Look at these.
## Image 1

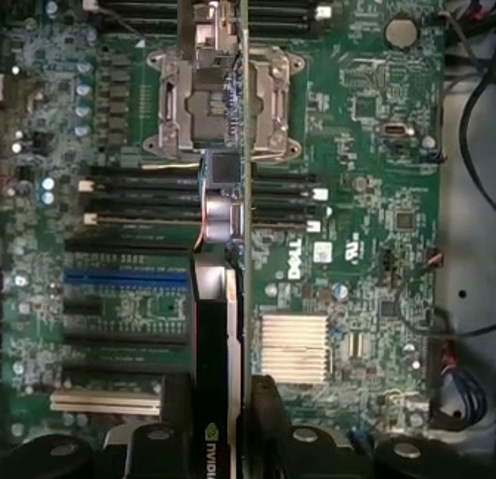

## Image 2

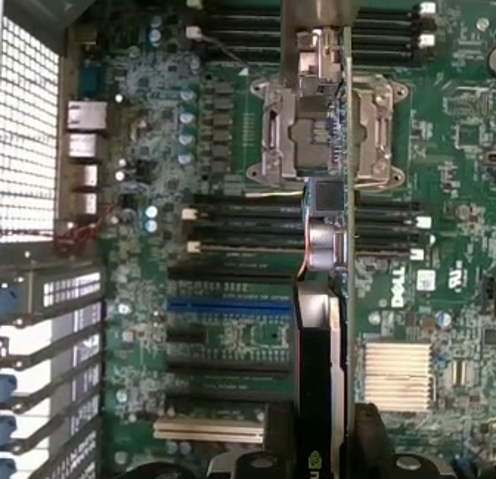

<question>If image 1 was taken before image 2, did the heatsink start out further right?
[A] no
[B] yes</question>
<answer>A</answer>
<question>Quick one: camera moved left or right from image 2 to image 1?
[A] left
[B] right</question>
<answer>B</answer>
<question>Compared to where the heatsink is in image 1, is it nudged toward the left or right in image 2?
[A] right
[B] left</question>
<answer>A</answer>
